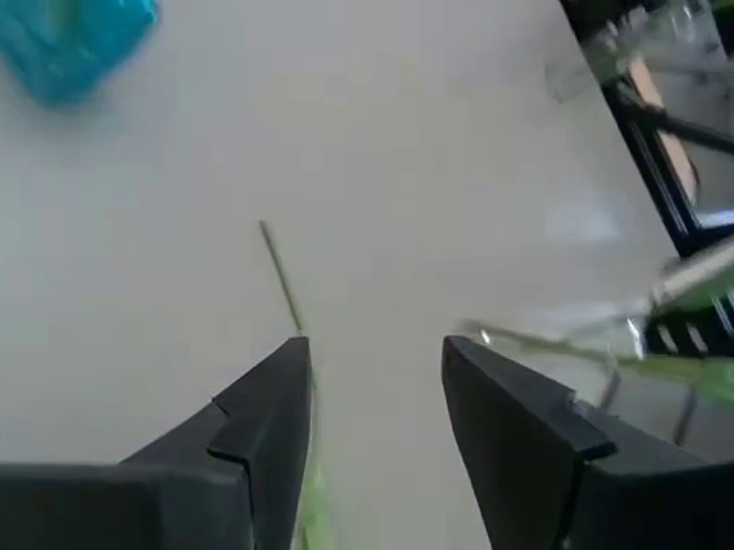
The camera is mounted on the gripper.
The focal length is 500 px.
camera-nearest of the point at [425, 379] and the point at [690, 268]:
point at [425, 379]
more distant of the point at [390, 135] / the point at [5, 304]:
point at [390, 135]
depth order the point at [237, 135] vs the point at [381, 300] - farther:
point at [381, 300]
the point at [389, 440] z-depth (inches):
15.6
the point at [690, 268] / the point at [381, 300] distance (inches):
21.3
